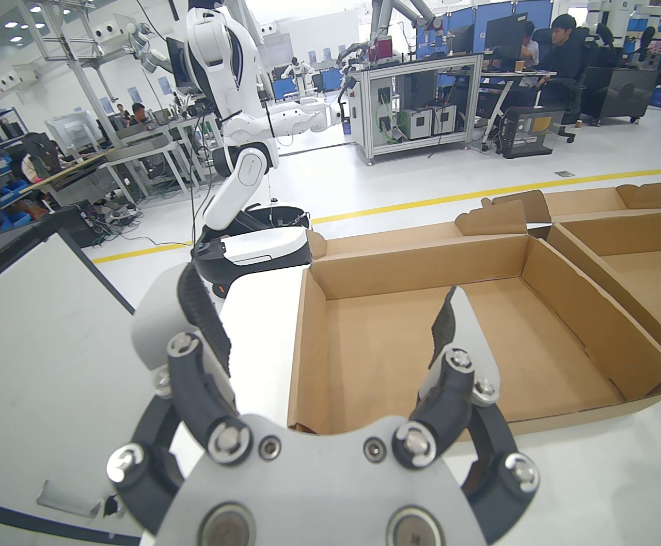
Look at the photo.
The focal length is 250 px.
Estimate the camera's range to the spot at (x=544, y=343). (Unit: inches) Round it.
approx. 11 in
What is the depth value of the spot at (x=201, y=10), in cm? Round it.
approx. 80 cm
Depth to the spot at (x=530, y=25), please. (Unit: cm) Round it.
approx. 213 cm
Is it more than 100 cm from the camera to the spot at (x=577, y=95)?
yes
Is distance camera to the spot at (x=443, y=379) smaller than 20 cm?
yes
